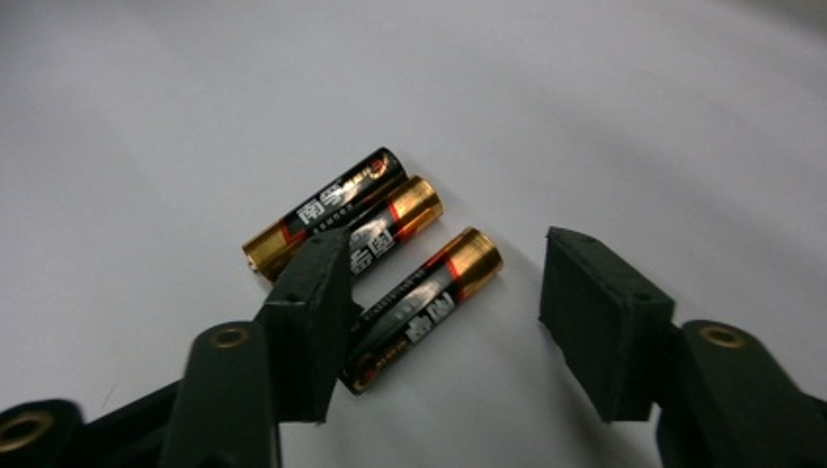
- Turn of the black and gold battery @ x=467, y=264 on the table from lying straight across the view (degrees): 40°
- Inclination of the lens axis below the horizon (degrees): 61°
